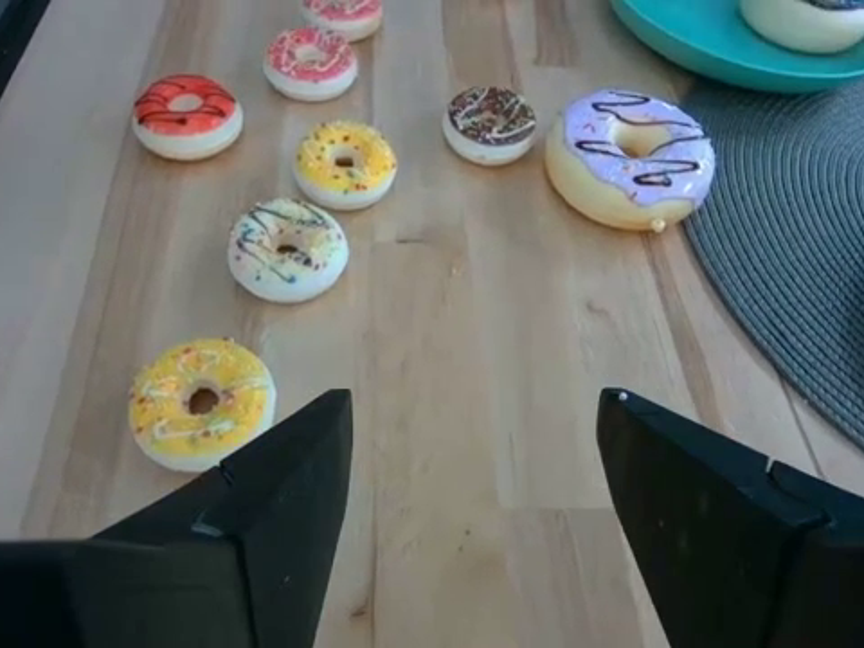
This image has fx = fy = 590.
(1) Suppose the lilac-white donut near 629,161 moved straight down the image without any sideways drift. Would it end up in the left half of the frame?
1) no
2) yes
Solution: 1)
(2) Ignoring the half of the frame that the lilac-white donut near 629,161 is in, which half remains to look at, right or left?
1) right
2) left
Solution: 2)
